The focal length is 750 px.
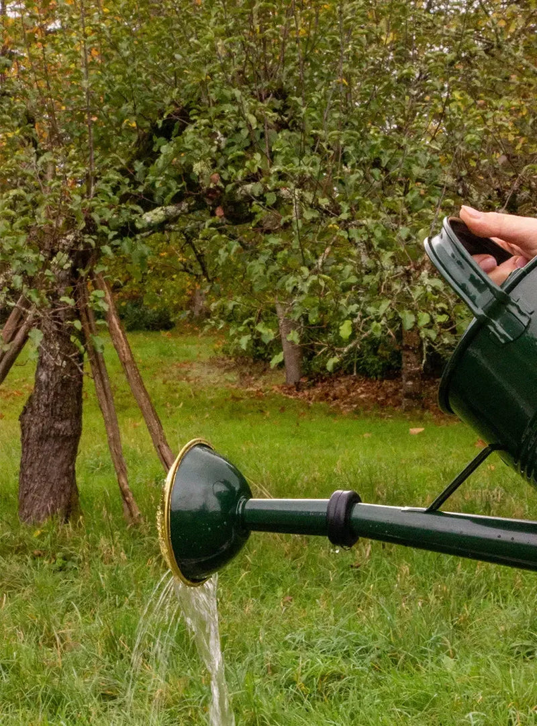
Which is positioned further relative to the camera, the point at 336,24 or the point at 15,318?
the point at 15,318

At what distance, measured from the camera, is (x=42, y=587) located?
3.96 meters

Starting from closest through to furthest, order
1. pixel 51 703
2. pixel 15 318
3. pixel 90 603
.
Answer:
pixel 51 703 < pixel 90 603 < pixel 15 318

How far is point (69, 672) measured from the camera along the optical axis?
312 centimetres

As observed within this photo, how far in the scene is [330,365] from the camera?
3314 millimetres

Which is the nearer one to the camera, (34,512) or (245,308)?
(245,308)

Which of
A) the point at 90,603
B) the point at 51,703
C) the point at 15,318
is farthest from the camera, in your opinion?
the point at 15,318

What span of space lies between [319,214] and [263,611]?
1944mm

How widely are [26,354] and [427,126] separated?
11547mm

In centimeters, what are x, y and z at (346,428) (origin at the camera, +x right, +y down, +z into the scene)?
(96, 81, 925)

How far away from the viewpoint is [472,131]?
142 inches

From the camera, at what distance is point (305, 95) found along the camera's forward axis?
3.98m

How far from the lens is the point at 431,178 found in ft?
12.9

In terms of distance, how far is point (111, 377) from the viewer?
1298 centimetres

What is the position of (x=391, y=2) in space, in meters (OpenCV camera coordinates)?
(0.62, -1.81, 3.78)

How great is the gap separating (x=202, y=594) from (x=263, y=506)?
2.02 meters

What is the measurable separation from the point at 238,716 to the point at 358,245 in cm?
212

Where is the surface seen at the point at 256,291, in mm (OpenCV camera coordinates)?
(-64, -369, 3871)

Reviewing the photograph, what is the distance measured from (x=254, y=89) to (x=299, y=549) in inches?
101

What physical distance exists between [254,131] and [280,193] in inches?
14.1

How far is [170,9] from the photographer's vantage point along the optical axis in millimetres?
4086

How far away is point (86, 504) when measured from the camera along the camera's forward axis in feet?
18.2

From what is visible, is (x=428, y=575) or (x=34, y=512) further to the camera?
(x=34, y=512)
